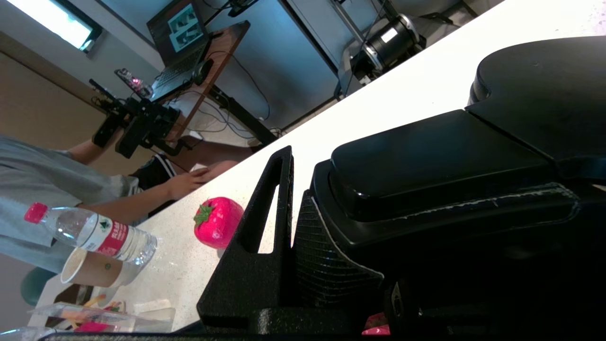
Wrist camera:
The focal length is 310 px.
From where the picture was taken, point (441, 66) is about 0.39 meters away.
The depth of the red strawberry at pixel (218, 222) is 0.43 meters.
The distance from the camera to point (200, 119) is 1.56 meters.
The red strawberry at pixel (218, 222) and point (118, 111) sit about 1.14 meters from each other.
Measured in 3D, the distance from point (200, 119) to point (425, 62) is 1.35 meters.
